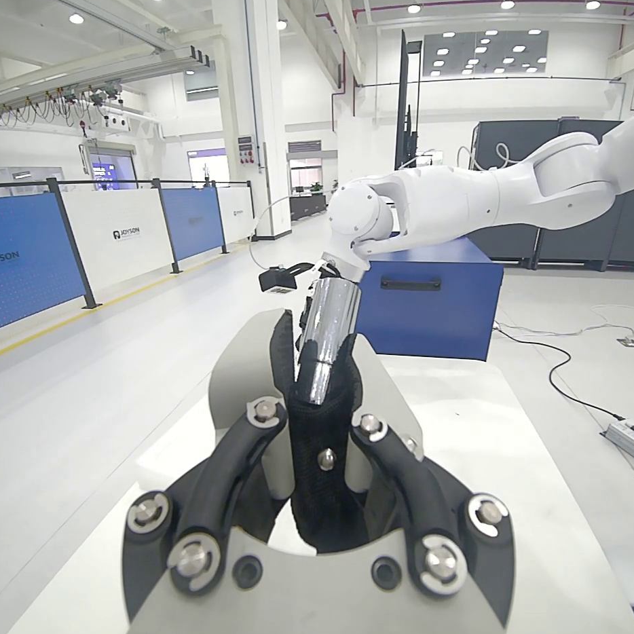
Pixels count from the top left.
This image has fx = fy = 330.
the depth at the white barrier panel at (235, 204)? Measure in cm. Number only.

585.0

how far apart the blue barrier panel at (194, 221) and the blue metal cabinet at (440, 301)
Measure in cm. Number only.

487.7

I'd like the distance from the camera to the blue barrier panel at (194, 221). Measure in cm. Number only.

478.3

